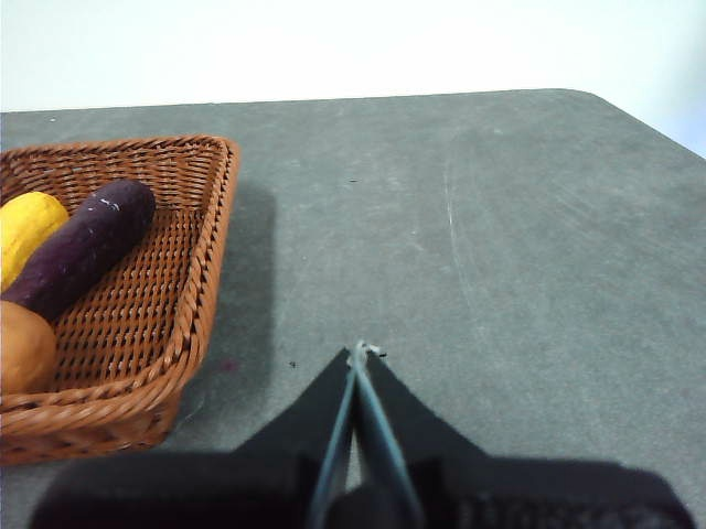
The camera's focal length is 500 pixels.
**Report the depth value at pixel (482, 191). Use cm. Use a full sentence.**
Pixel (482, 191) sits 46.6 centimeters from the camera.

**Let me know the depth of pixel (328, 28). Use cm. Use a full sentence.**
The estimated depth of pixel (328, 28) from the camera is 65.3 centimeters.

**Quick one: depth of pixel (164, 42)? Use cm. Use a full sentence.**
The distance from the camera to pixel (164, 42) is 64.3 centimeters.

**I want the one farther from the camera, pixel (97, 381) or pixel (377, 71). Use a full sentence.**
Comparing pixel (97, 381) with pixel (377, 71), the object at greater depth is pixel (377, 71).

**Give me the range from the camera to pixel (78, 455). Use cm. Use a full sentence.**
The z-distance from the camera to pixel (78, 455) is 22.8 centimeters.

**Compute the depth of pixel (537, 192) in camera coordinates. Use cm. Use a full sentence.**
Pixel (537, 192) has a depth from the camera of 46.3 centimeters.

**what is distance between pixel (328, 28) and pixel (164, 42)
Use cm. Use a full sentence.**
The Euclidean distance from pixel (328, 28) to pixel (164, 42) measures 21.1 centimeters.

